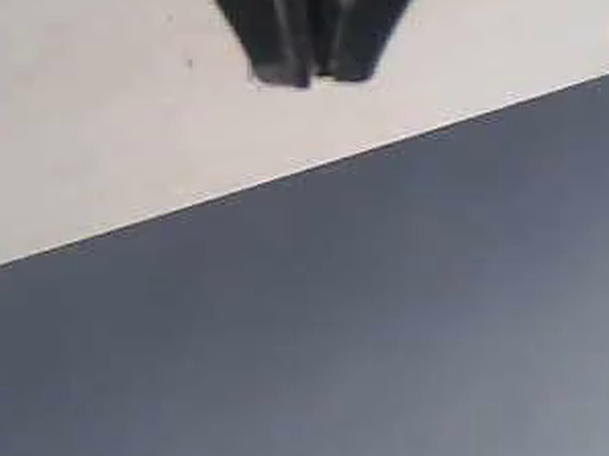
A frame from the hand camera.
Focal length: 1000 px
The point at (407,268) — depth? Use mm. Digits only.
1037
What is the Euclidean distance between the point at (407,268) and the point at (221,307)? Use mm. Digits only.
196
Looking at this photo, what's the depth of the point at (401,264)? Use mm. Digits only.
1039
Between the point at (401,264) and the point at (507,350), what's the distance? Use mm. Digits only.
138
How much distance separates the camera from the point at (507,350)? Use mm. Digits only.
1008
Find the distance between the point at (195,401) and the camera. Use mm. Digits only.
963
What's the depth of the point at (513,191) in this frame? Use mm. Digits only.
1088
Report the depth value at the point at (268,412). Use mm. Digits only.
965
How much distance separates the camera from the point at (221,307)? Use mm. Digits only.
1004
